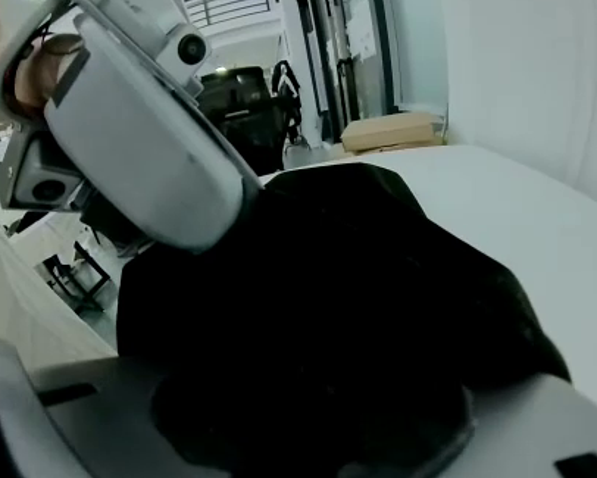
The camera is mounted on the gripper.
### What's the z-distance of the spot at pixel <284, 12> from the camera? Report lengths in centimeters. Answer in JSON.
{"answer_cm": 254.0}

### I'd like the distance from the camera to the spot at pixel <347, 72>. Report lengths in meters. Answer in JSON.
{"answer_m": 1.796}

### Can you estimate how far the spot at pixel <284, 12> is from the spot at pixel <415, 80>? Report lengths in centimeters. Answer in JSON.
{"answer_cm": 323.0}

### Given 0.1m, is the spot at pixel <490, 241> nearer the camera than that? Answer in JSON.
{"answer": false}

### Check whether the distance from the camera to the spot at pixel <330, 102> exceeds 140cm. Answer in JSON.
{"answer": true}

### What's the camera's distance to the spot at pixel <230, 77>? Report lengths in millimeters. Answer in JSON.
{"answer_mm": 722}

